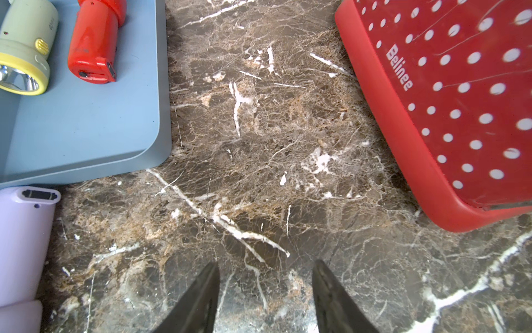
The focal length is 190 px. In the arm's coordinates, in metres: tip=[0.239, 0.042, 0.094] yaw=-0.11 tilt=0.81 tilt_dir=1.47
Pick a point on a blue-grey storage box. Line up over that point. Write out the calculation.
Blue-grey storage box: pixel (87, 131)
Spot straight below the gripper: (266, 256)
Error right in the image: about -0.201 m
Error up in the image: about 0.118 m
Image right, in the arm's axes = (cos(yaw), sin(yaw)) = (cos(-0.11), sin(-0.11)) = (0.994, -0.110)
Image up, in the arm's axes = (-sin(yaw), cos(yaw)) = (0.110, 0.994)
Move = error right * image right + error up * image up = -0.201 * (0.994, -0.110) + 0.118 * (0.110, 0.994) = (-0.187, 0.139) m
Goal = tip + move = (0.239, 0.042) + (-0.187, 0.139) = (0.052, 0.181) m
Length of the move = sqrt((-0.187)^2 + 0.139^2) = 0.233 m
Lined up before moving (within 0.02 m)? 0.233 >= 0.02, so no
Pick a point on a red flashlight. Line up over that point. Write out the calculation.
Red flashlight: pixel (100, 14)
Spot straight below the gripper: (266, 256)
Error right in the image: about -0.194 m
Error up in the image: about 0.239 m
Image right, in the arm's axes = (cos(yaw), sin(yaw)) = (cos(-0.11), sin(-0.11)) = (0.994, -0.110)
Image up, in the arm's axes = (-sin(yaw), cos(yaw)) = (0.110, 0.994)
Move = error right * image right + error up * image up = -0.194 * (0.994, -0.110) + 0.239 * (0.110, 0.994) = (-0.167, 0.259) m
Goal = tip + move = (0.239, 0.042) + (-0.167, 0.259) = (0.072, 0.301) m
Length of the move = sqrt((-0.167)^2 + 0.259^2) = 0.308 m
Lined up before moving (within 0.02 m)? 0.308 >= 0.02, so no
